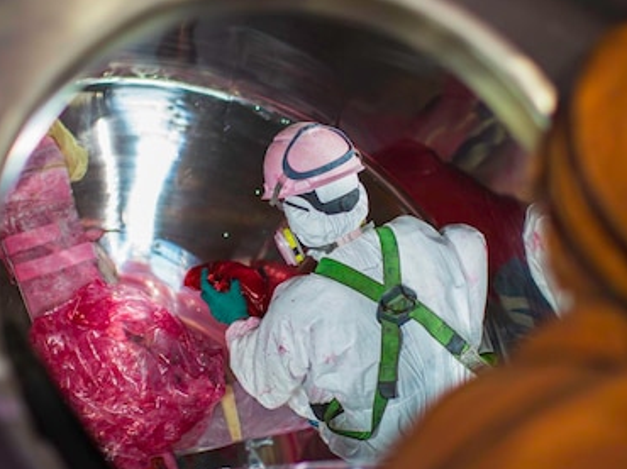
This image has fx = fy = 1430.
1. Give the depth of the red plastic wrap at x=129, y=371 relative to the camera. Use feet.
12.1 ft
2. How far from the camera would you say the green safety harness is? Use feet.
11.8 ft
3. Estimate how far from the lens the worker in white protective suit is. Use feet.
11.9 ft
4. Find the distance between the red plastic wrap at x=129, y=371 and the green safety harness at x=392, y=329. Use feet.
2.3 ft
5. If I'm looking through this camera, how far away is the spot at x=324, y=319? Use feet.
11.8 ft
